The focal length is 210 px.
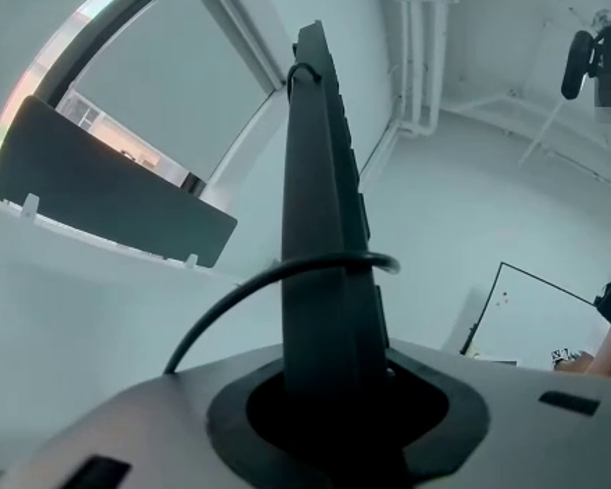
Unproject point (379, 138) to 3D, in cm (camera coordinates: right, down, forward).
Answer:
(73.1, -108.8, 188.5)

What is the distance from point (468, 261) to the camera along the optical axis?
158.6 centimetres

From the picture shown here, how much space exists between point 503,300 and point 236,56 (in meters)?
2.340

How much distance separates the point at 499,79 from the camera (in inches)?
49.19

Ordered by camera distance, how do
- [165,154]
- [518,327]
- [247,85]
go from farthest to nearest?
[518,327]
[247,85]
[165,154]

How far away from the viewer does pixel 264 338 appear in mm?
582

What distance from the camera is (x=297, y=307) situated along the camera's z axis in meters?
0.078

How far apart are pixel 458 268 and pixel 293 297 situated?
6.846ft

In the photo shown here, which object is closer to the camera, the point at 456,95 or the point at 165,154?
the point at 165,154

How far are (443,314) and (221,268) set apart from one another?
1799 mm

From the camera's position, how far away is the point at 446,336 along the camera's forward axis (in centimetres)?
152.0

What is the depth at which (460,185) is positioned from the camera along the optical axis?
68.56 inches

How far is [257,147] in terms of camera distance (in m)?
0.921

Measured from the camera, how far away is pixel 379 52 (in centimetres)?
118.5

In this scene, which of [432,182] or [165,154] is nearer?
[165,154]

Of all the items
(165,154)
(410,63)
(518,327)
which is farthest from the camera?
(410,63)

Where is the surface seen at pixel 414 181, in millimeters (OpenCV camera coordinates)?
(1118, -661, 1923)

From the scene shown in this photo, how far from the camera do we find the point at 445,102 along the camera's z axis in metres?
1.674

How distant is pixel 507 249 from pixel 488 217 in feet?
1.228

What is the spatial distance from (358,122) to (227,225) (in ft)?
4.182

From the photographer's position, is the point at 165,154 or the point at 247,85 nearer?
the point at 165,154

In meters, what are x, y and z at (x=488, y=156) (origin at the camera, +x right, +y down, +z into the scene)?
(1.995, -0.987, 1.676)

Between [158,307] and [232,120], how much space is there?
877mm
